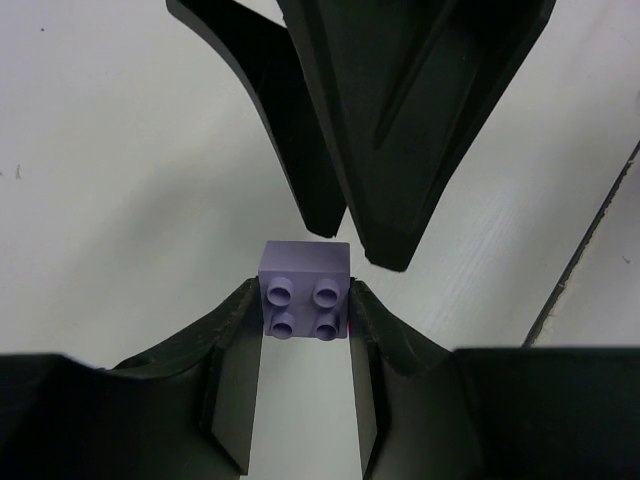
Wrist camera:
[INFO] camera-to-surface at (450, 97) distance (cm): 10.9
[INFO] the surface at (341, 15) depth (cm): 9.4
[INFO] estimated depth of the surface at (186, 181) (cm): 35.9
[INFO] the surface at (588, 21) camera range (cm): 44.6
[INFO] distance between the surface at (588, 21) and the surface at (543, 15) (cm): 47.1
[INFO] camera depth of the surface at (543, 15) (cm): 9.7
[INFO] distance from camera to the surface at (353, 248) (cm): 36.9
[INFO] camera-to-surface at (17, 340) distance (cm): 32.1
